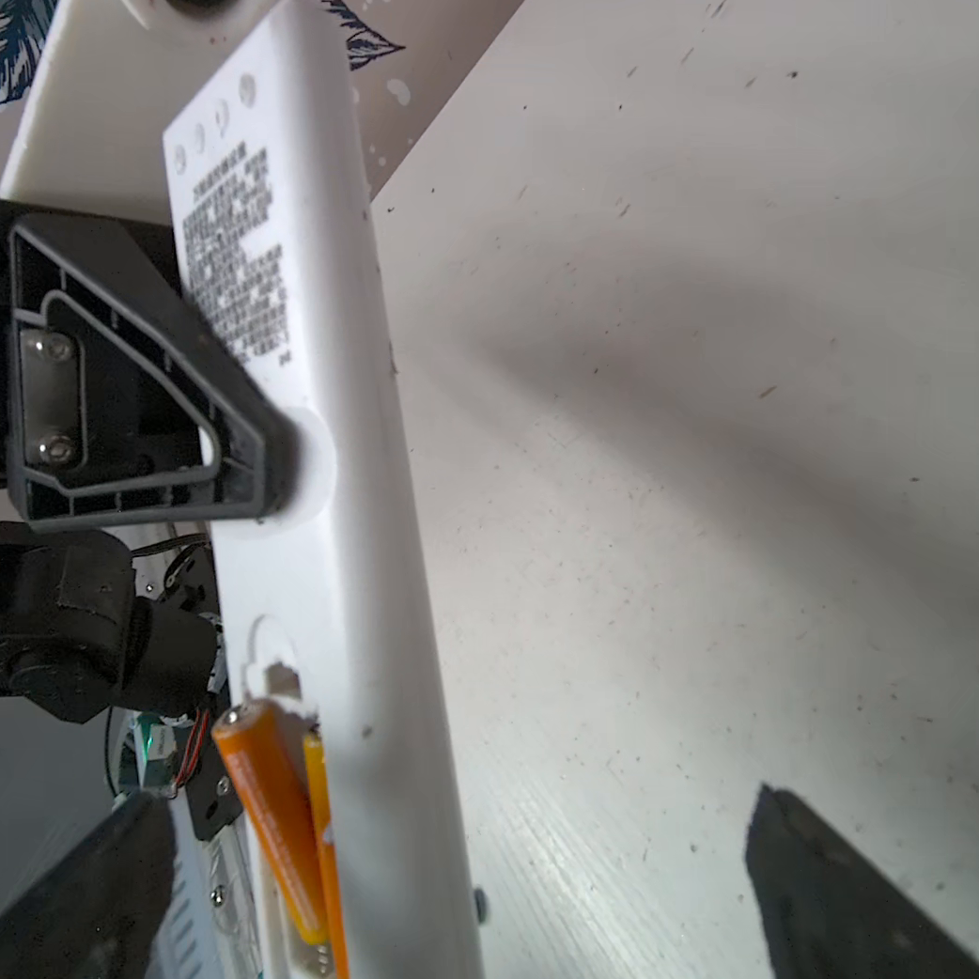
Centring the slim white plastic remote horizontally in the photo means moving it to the right.
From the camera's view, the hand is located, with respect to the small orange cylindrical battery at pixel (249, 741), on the right.
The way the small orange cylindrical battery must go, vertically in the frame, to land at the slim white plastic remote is up.
